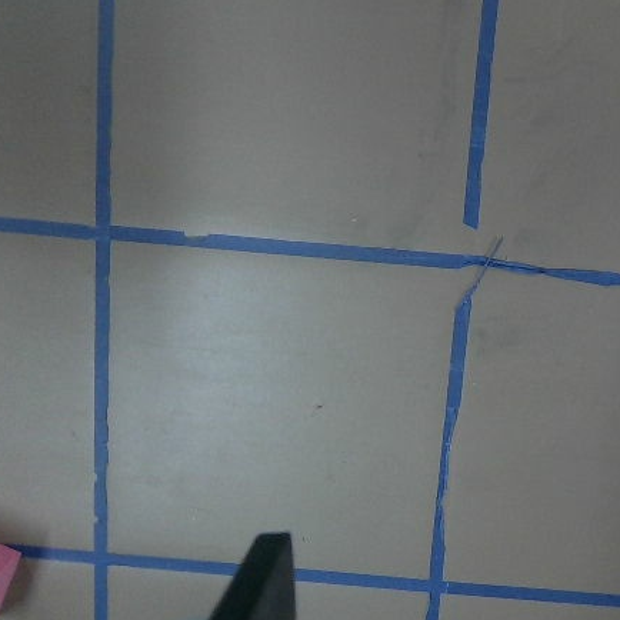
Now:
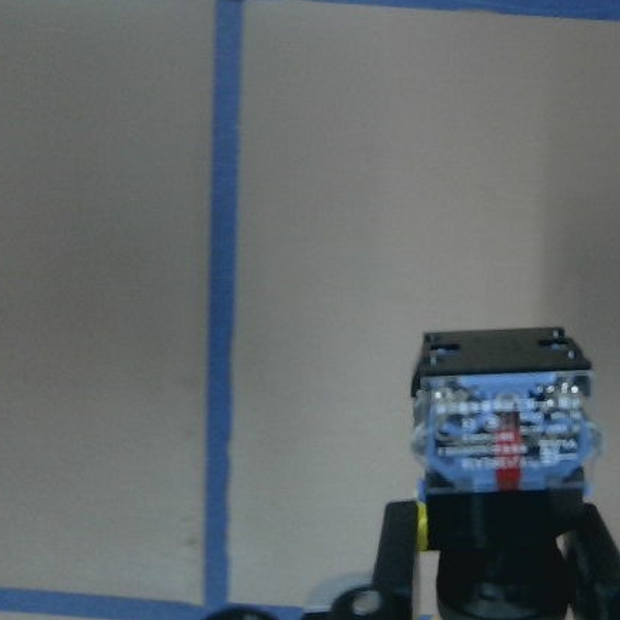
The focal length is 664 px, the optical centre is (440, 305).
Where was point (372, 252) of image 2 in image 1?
[192, 12]
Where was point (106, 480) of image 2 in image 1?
[40, 150]
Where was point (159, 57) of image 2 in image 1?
out of view
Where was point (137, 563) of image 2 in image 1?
[59, 201]
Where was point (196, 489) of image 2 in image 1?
[93, 156]
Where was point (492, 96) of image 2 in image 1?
out of view
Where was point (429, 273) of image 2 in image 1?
[225, 26]
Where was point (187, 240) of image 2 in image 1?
[85, 4]
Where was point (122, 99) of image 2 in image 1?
out of view
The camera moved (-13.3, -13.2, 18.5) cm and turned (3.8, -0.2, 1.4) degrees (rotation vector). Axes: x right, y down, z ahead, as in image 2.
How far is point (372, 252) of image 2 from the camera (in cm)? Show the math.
In image 1: (192, 12)
Lens distortion: small
With the camera's turn undone = (192, 12) rotated by (-3.8, 0.2, -1.4) degrees = (195, 69)
Disparity in y = 69 - 252 = -183 px
Pixels from centre = 69 - 305 = -236 px
Depth = (focal length * move down - pixels from centre * move ahead) / disparity = (664 * (-13.2) - (-236) * 18.5) / (-183) = (-8764.8 - (-4366)) / (-183) = -4398.8 / (-183) = 24.0 cm
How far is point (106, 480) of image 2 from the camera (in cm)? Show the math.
In image 1: (40, 150)
Lens distortion: small
With the camera's turn undone = (40, 150) rotated by (-3.8, 0.2, -1.4) degrees = (45, 206)
Disparity in y = 206 - 480 = -274 px
Pixels from centre = 206 - 305 = -99 px
Depth = (focal length * move down - pixels from centre * move ahead) / disparity = (664 * (-13.2) - (-99) * 18.5) / (-274) = (-8764.8 - (-1831.5)) / (-274) = -6933.3 / (-274) = 25.3 cm
